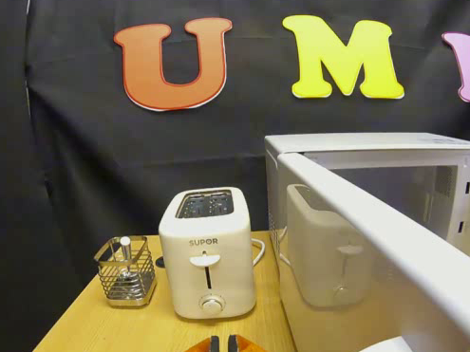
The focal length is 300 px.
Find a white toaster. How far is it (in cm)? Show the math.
Location: (207, 221)
Edges: (164, 257), (252, 249)
Size in the image = √((252 - 164)² + (257 - 249)²) = 88 px
Actual size ≈ 10.8 cm
Depth = focal length · actual size / size in the image = 300 · 10.8 / 88 = 36.8 cm
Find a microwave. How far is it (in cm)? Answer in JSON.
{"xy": [350, 280], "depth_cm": 15.8}
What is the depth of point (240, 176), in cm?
74.7
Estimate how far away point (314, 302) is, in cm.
23.7
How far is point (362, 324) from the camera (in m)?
0.14
